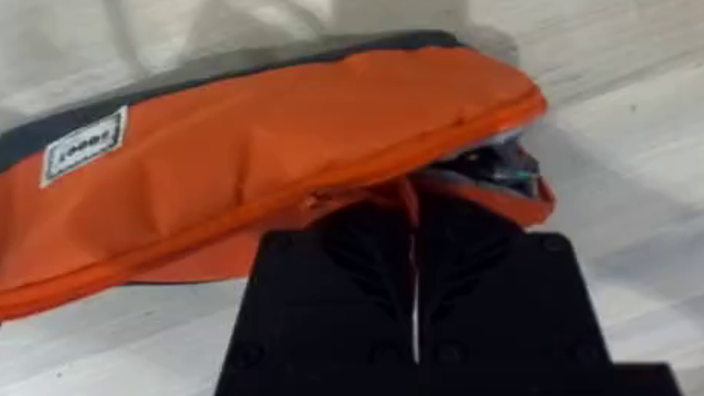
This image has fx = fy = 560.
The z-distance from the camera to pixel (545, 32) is 24.2 centimeters.
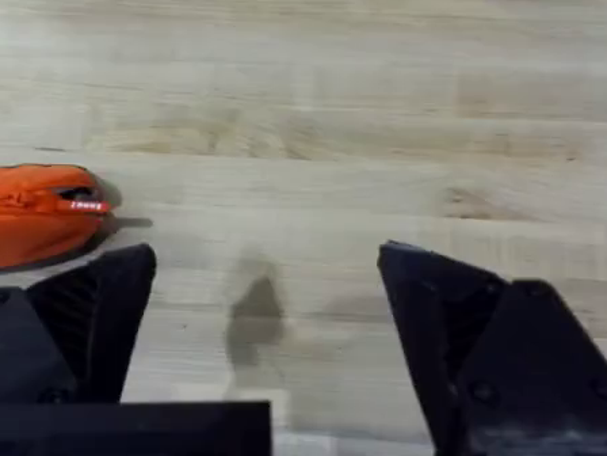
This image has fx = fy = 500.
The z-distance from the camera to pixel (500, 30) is 46.3 centimeters.
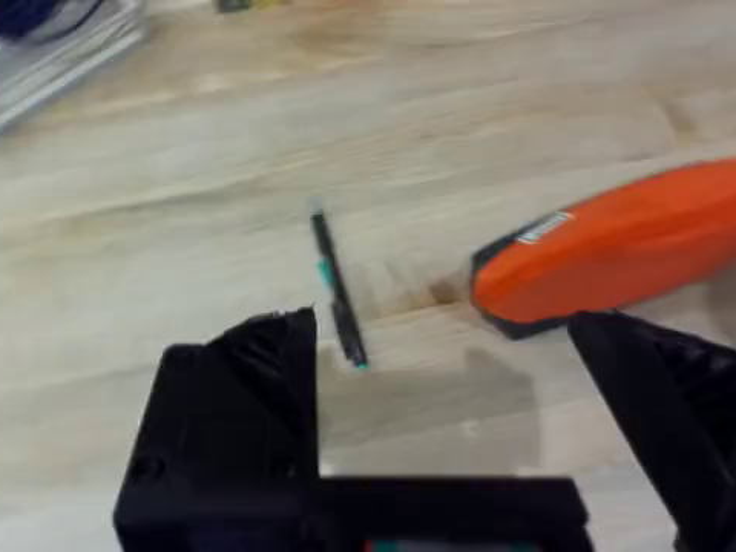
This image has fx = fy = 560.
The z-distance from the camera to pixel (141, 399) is 42.6 centimeters.
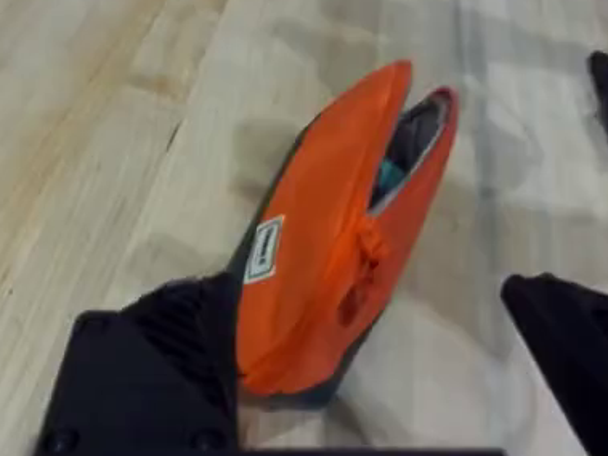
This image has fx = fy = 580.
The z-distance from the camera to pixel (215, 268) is 33.8 centimeters.
